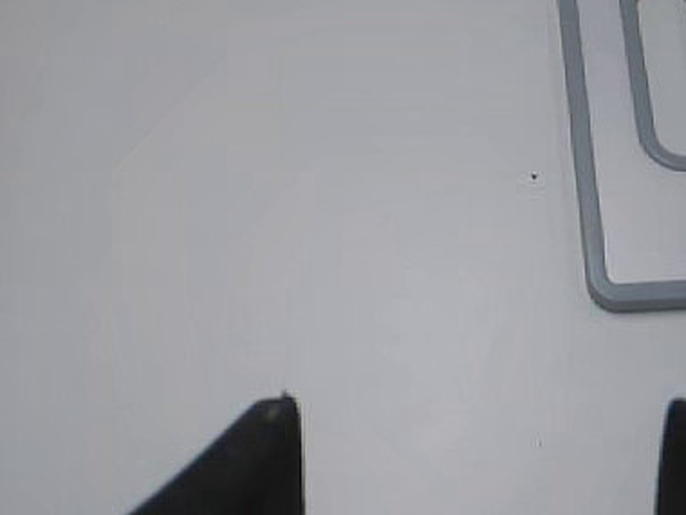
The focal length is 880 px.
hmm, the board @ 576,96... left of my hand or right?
Right
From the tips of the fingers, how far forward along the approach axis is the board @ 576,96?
~29.2 centimetres
